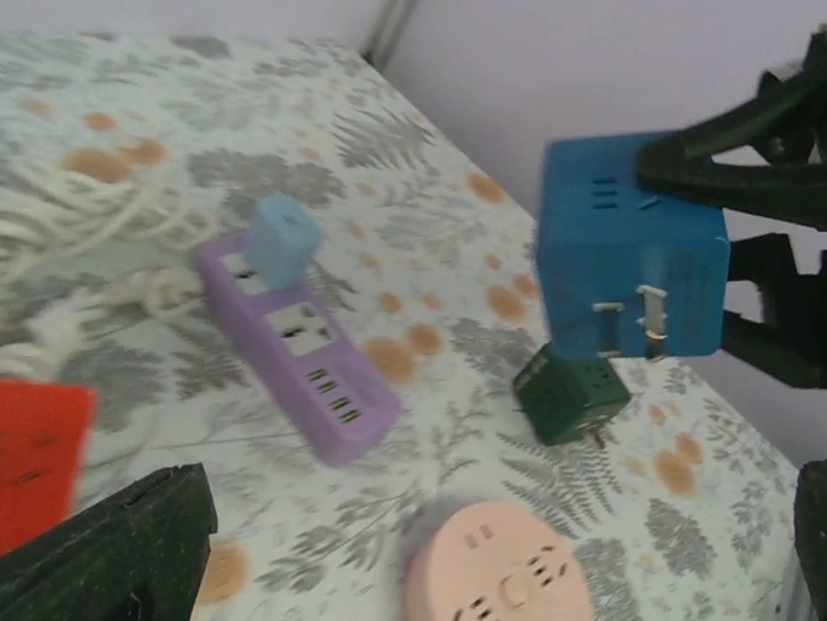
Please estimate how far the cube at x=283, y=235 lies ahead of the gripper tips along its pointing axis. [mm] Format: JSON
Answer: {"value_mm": 266}
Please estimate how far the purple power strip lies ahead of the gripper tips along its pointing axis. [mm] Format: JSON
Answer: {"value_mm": 222}
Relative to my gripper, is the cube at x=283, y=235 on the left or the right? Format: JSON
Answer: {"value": "left"}
